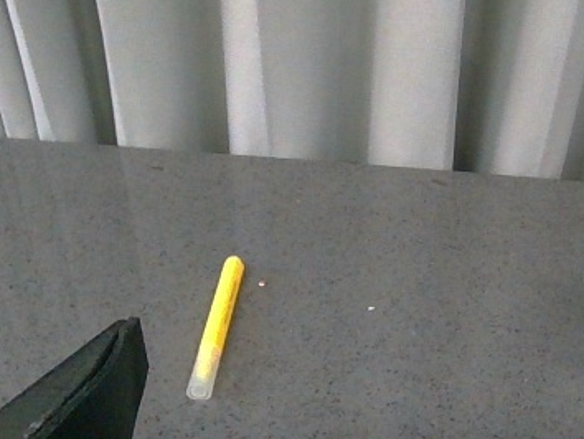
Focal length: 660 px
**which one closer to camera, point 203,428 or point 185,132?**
Point 203,428 is nearer the lens.

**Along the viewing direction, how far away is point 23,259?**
That's 545 mm.

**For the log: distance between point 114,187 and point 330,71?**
I get 237 mm.

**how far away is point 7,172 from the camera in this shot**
Its depth is about 667 mm.

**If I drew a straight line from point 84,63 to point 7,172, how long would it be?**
Somewhere around 137 mm.

